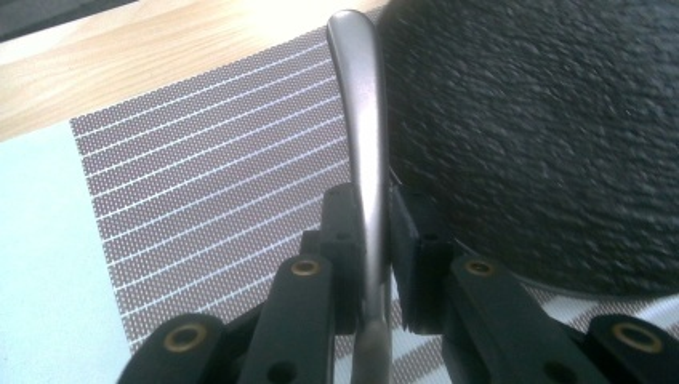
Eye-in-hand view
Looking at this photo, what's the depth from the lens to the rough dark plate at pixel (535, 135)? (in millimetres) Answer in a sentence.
It's about 178 millimetres away.
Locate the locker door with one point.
I don't see any locker door in this image.
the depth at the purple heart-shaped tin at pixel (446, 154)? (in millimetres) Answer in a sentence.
I can't tell, because I don't see any purple heart-shaped tin.
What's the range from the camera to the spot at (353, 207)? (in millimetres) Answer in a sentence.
I'd estimate 92 millimetres.
